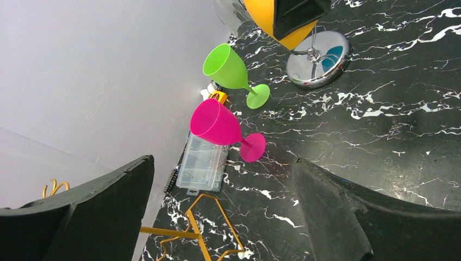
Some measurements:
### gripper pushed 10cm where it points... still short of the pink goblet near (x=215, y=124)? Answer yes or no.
Yes

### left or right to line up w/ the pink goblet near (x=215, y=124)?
Left

